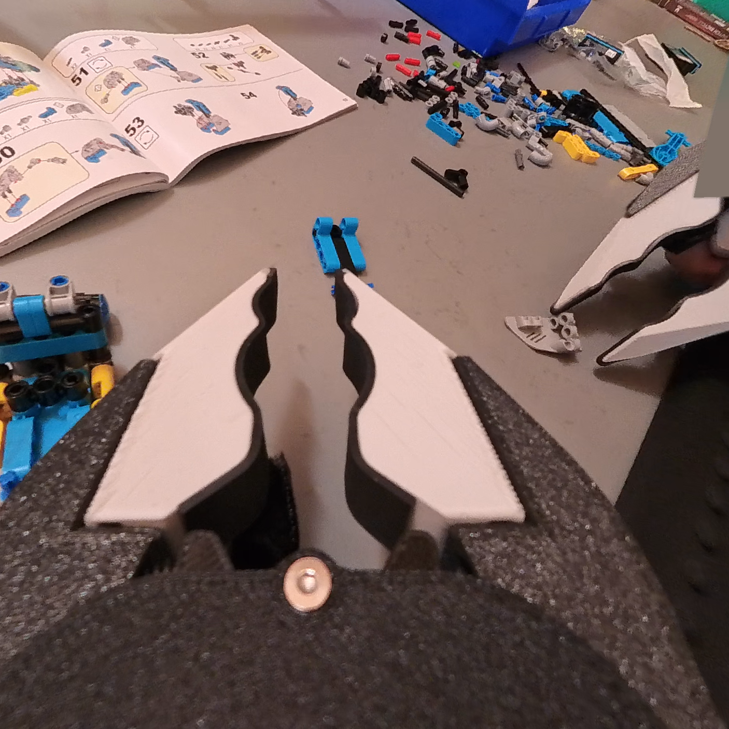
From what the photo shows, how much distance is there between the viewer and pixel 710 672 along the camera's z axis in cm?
18.4

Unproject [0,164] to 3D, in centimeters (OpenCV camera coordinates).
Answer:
(-17.2, -9.5, 16.5)

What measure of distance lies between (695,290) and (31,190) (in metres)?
0.441

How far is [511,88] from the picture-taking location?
0.414m

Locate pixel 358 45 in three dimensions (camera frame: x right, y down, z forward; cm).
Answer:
(-0.8, -31.0, 36.6)

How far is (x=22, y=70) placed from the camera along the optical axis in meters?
0.186

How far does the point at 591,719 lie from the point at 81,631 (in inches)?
2.13

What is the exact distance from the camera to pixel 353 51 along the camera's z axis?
35.8cm

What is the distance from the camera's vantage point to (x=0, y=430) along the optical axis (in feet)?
0.401

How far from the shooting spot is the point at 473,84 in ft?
1.312

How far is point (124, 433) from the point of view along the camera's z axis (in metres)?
0.073

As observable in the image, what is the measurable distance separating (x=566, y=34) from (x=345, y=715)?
2.471 feet

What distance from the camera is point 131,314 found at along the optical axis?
176 millimetres

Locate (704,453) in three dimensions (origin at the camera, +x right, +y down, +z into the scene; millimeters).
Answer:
(165, 40, 240)

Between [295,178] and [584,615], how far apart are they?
25.6 cm

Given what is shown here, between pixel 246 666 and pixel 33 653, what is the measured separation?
2.3 cm

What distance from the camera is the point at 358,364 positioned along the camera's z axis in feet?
0.354
